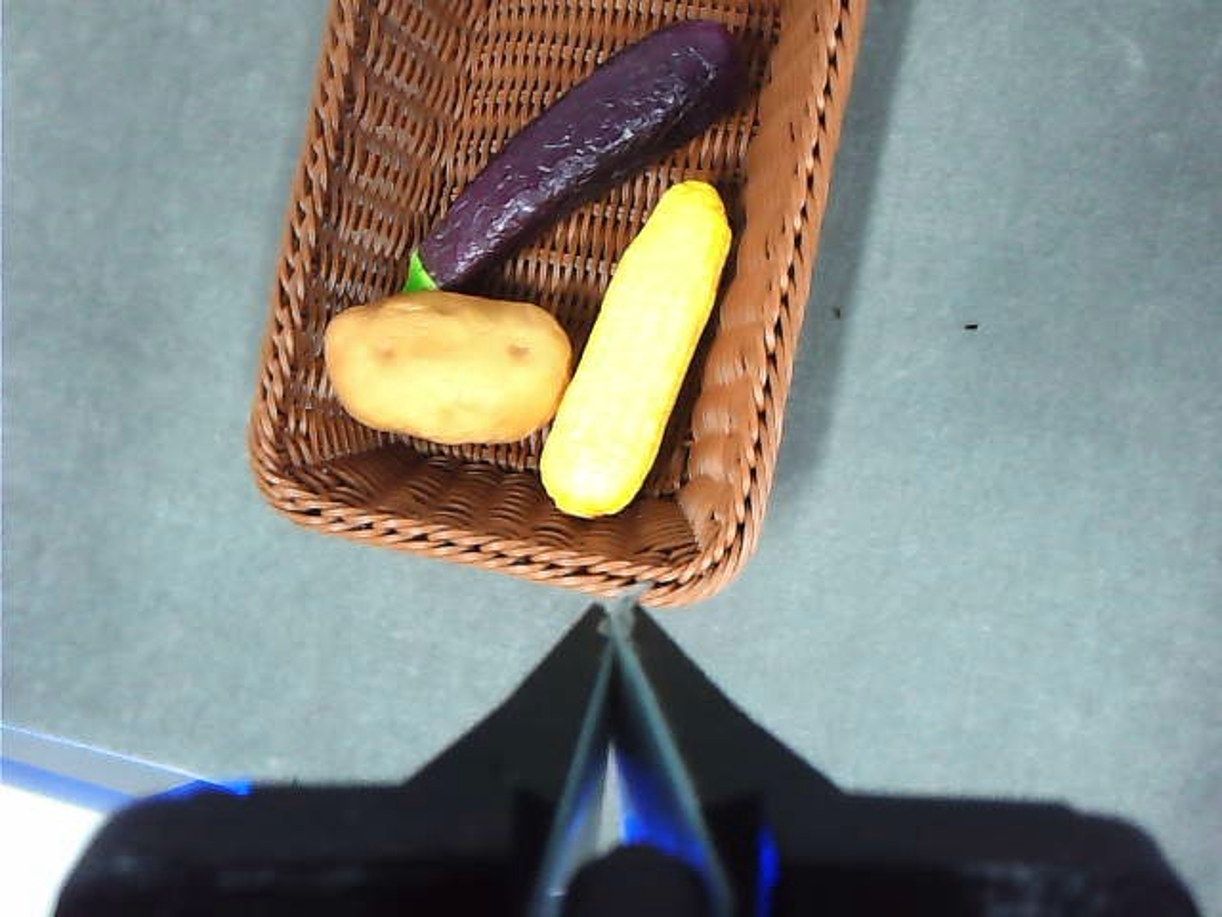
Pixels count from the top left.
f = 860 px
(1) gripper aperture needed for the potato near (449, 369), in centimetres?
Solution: ~5.5 centimetres
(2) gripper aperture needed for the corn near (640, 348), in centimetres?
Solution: ~3.8 centimetres
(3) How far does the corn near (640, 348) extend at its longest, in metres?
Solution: ~0.135 metres
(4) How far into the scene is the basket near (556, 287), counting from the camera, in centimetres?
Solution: ~36.3 centimetres
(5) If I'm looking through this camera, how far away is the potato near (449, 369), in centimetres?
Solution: ~30.6 centimetres
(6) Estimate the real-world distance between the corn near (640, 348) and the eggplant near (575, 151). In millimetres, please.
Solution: ~81 millimetres
